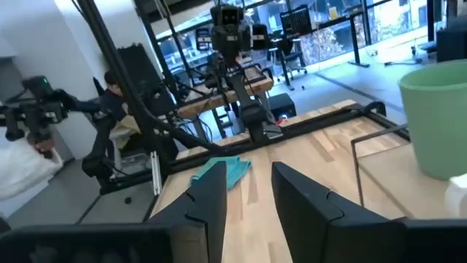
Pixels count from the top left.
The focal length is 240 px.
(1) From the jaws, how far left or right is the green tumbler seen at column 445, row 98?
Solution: From here, 0.20 metres right.
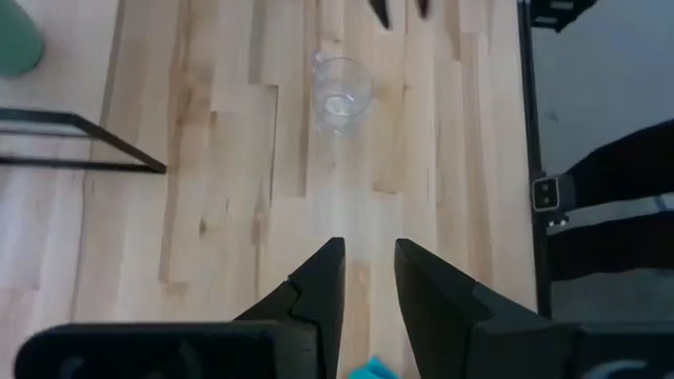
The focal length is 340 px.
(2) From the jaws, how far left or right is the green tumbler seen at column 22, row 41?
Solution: From here, 0.27 metres left.
